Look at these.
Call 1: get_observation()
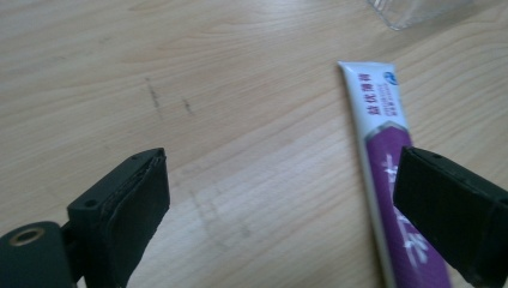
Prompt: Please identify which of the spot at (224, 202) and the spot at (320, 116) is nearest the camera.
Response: spot at (224, 202)

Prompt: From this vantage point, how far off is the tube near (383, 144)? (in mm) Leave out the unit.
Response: 165

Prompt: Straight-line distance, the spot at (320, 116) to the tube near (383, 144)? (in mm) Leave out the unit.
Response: 48

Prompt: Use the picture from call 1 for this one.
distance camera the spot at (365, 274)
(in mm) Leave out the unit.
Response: 152

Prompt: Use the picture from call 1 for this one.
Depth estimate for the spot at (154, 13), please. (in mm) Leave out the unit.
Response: 231

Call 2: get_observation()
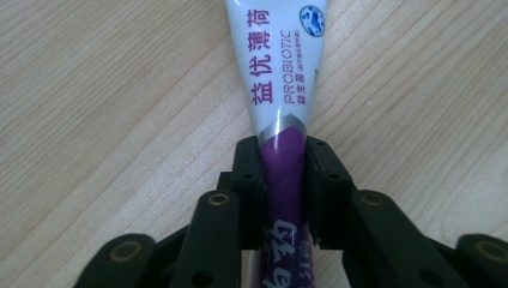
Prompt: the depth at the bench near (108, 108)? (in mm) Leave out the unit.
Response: 120

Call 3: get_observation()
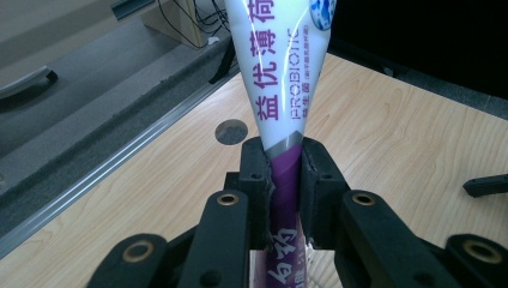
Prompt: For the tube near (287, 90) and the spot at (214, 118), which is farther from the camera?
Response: spot at (214, 118)

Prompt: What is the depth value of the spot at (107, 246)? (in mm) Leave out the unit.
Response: 297

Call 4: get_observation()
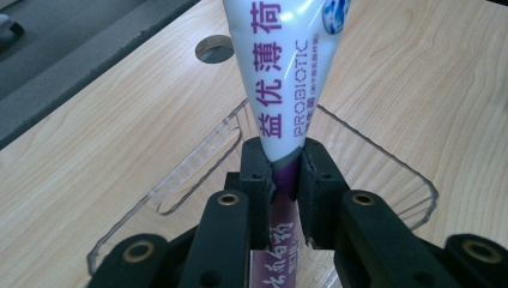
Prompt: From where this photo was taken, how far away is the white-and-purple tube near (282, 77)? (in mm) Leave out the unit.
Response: 75

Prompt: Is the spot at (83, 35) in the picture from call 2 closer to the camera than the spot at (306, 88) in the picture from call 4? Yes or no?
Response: No.

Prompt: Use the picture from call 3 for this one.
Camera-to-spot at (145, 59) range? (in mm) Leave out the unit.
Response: 1509

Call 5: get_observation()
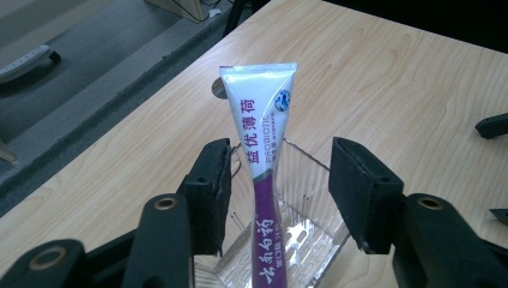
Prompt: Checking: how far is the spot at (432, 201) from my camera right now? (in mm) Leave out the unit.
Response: 66

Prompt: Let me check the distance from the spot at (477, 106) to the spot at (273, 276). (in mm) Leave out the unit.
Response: 310

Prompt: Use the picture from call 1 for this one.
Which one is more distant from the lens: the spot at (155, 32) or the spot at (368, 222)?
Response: spot at (155, 32)

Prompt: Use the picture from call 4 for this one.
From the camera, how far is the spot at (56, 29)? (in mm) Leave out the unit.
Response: 1297

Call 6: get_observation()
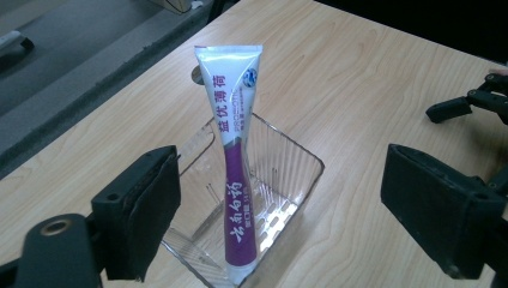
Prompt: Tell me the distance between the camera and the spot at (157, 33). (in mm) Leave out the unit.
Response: 1386

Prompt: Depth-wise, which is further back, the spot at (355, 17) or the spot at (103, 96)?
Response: spot at (103, 96)

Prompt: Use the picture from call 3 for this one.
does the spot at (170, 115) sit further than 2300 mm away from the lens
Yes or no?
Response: No.

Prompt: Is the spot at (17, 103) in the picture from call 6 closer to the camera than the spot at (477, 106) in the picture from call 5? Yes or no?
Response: No.

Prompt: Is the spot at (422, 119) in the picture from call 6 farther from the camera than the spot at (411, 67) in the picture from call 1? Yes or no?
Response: Yes.

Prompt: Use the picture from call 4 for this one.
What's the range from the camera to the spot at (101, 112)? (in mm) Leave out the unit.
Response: 272

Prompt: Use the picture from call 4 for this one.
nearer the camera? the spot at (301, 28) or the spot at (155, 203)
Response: spot at (301, 28)

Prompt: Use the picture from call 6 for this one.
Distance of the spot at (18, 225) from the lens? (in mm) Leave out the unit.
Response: 283

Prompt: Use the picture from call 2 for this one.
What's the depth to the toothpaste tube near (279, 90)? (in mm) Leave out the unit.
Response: 87

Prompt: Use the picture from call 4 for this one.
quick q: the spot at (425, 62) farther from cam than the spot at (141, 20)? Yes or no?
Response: No.

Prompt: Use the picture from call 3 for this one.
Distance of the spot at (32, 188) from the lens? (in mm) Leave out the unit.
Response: 1067

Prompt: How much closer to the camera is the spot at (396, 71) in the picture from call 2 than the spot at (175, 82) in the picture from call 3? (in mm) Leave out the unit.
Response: 1279

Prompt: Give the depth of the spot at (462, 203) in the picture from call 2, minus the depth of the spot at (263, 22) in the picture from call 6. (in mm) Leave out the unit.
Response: -333

